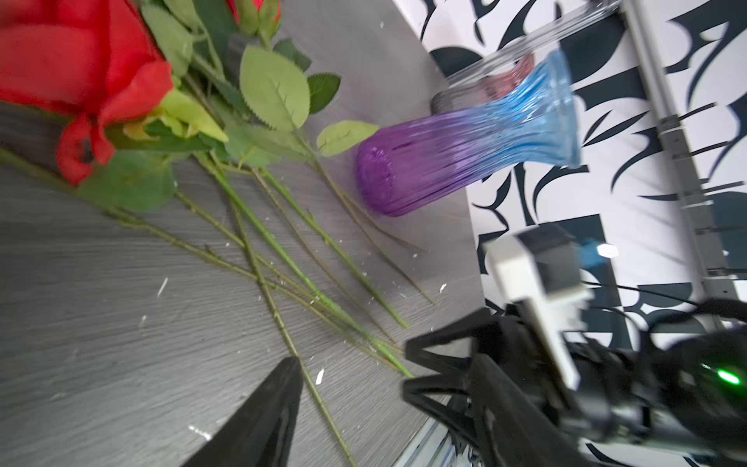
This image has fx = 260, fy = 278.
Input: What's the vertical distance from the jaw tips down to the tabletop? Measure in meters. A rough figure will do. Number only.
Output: 0.13
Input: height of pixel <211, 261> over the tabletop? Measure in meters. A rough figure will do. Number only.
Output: 0.00
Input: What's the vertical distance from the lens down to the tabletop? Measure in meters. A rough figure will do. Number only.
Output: 0.19
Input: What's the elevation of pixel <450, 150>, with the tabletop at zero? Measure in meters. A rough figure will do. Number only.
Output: 0.12
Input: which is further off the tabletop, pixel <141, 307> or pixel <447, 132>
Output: pixel <447, 132>
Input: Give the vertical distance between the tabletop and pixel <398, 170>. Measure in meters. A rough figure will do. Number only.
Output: 0.06
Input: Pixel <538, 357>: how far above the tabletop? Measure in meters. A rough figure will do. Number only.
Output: 0.17
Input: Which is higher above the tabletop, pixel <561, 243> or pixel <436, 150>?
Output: pixel <561, 243>
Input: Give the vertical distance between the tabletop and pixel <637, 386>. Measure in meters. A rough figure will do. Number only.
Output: 0.22
